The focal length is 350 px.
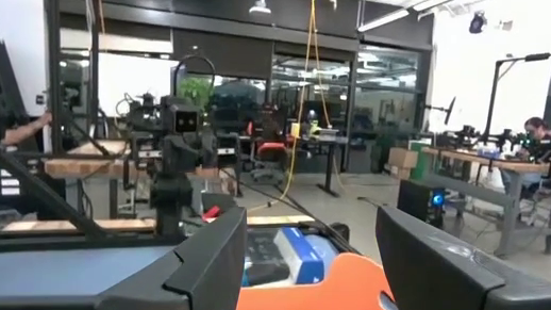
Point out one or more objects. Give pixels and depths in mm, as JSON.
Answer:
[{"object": "bin", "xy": [320, 295], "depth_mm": 456}]

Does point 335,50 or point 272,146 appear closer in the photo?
point 272,146

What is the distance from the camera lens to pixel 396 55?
5.39 m

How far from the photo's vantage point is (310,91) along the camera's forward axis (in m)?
5.02

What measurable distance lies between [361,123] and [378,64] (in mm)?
936

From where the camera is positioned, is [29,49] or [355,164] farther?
[355,164]

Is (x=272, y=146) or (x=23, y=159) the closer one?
(x=23, y=159)

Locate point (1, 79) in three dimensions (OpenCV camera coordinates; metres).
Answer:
(-2.670, -0.735, 3.451)

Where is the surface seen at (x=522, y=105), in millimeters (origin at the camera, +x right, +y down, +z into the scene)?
(2702, -535, 3660)

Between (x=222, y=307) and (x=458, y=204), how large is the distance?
13.051 feet

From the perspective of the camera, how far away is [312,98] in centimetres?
505.0

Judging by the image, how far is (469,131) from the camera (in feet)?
11.66

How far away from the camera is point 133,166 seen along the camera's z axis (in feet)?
5.32

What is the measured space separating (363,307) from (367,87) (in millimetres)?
5208

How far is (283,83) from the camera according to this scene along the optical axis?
4.90m

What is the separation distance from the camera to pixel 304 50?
193.76 inches

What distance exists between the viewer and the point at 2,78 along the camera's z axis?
11.378 feet

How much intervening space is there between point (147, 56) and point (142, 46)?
19.0 cm
